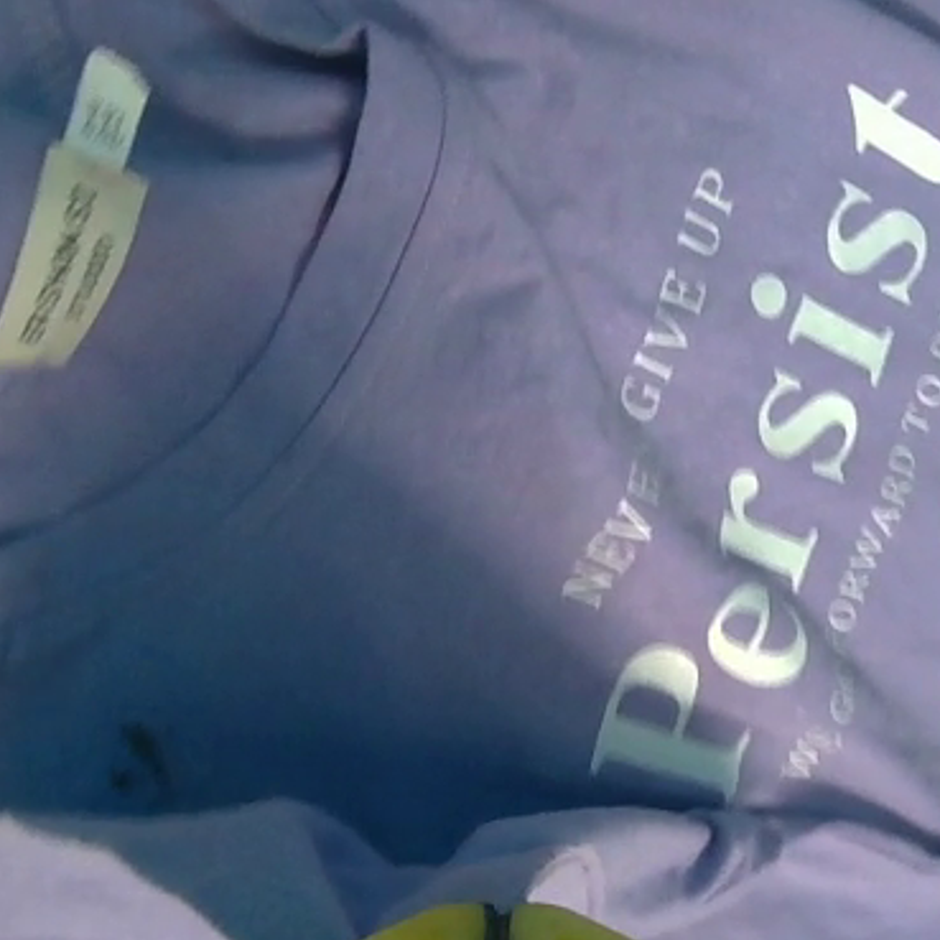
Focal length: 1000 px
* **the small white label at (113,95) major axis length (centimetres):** 2.0
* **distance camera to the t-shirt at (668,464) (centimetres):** 25.0
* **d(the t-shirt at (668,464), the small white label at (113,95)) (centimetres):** 14.7
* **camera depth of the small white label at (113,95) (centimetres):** 18.5
